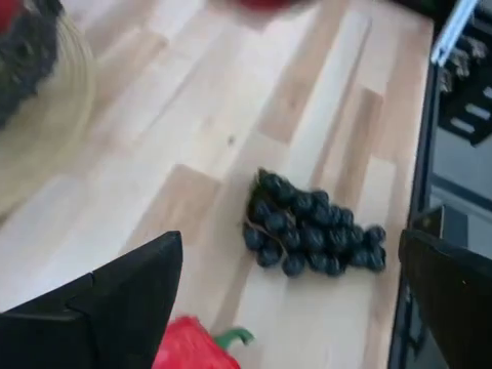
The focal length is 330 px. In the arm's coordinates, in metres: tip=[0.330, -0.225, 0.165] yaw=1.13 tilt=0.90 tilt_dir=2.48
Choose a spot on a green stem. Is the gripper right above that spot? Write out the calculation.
Green stem: pixel (223, 339)
Going straight down, the gripper lands at: (215, 320)
Gap right in the image ≈ -0.001 m
Gap up in the image ≈ -0.017 m
Image right, in the arm's axes = (cos(yaw), sin(yaw)) = (cos(1.13), sin(1.13)) = (0.427, 0.904)
Image up, in the arm's axes = (-sin(yaw), cos(yaw)) = (-0.904, 0.427)
Move = gap right × image right + gap up × image up = -0.001 × (0.427, 0.904) + (-0.017) × (-0.904, 0.427) = (0.015, -0.008) m
Goal = tip + move = (0.330, -0.225) + (0.015, -0.008) = (0.345, -0.233) m
Distance to move = √(0.015² + (-0.008)²) = 0.017 m
Lined up (within 0.02 m)? 0.017 < 0.02, so yes
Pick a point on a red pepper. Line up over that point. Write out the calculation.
Red pepper: pixel (190, 350)
Going straight down, the gripper lands at: (215, 320)
Gap right in the image ≈ -0.022 m
Gap up in the image ≈ -0.025 m
Image right, in the arm's axes = (cos(yaw), sin(yaw)) = (cos(1.13), sin(1.13)) = (0.427, 0.904)
Image up, in the arm's axes = (-sin(yaw), cos(yaw)) = (-0.904, 0.427)
Move = gap right × image right + gap up × image up = -0.022 × (0.427, 0.904) + (-0.025) × (-0.904, 0.427) = (0.013, -0.031) m
Goal = tip + move = (0.330, -0.225) + (0.013, -0.031) = (0.343, -0.256) m
Distance to move = √(0.013² + (-0.031)²) = 0.034 m
Already lined up (within 0.02 m)? 0.034 ≥ 0.02, so no
